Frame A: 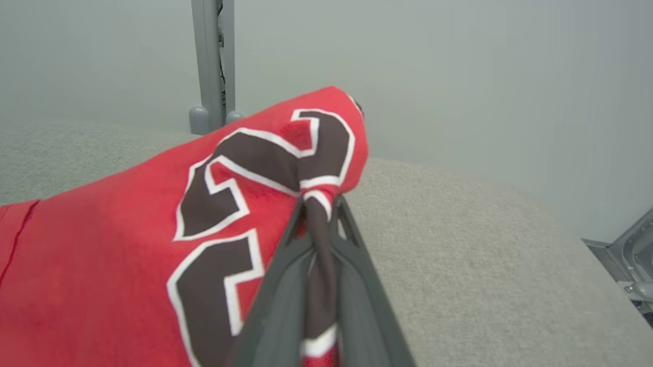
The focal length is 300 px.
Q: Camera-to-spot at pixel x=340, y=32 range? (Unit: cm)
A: 46.9
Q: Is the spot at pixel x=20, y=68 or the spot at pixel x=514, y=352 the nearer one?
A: spot at pixel x=514, y=352
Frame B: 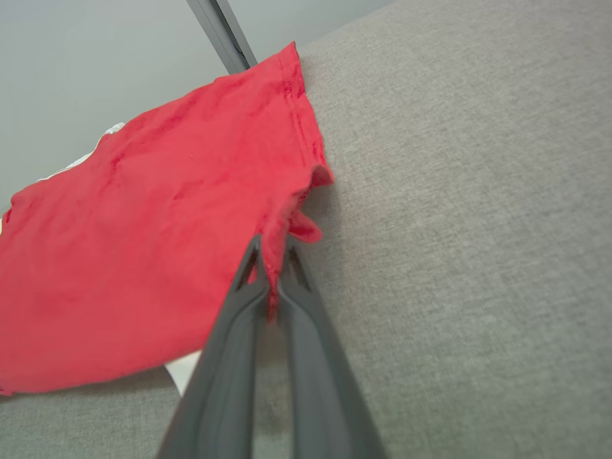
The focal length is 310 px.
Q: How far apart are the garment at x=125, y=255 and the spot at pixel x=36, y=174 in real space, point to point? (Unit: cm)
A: 80.7
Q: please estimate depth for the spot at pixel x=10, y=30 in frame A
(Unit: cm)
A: 46.1
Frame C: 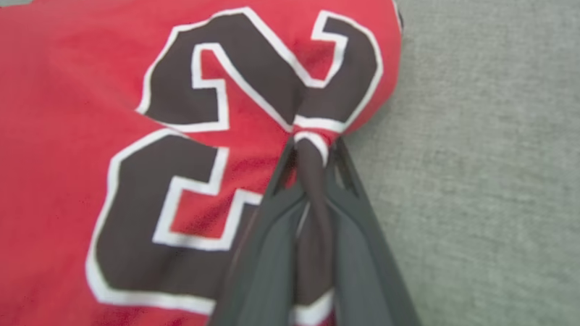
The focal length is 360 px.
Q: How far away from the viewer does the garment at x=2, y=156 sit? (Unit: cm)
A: 13.0
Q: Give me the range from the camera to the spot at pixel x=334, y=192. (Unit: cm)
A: 8.0
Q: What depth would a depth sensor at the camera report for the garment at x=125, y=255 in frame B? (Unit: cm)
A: 20.2
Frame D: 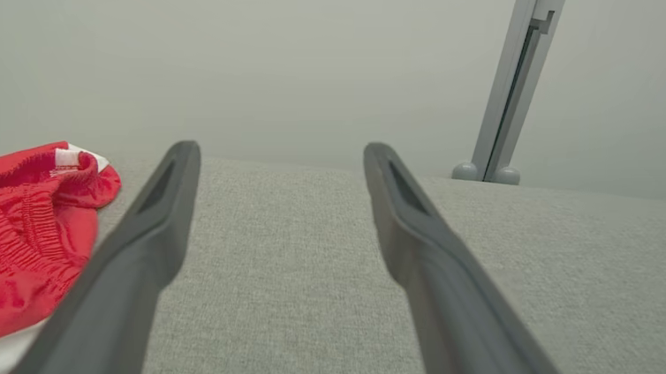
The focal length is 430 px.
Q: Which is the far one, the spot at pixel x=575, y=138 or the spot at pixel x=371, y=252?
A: spot at pixel x=575, y=138
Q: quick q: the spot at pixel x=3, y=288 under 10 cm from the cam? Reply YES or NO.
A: NO
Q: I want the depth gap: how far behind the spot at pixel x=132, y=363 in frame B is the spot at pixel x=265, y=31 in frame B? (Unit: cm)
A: 41.9
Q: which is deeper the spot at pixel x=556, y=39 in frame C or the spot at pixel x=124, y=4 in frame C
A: spot at pixel x=124, y=4 in frame C
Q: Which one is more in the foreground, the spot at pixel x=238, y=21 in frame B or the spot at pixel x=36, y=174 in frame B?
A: spot at pixel x=238, y=21 in frame B
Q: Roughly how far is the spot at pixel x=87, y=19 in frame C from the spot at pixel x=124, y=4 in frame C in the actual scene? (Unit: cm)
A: 1.7
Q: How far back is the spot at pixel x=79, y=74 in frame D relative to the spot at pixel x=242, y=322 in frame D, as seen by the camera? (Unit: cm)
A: 41.4
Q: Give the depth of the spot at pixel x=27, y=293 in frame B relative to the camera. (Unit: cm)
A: 22.1
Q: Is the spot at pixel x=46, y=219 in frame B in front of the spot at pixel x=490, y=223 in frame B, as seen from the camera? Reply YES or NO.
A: NO
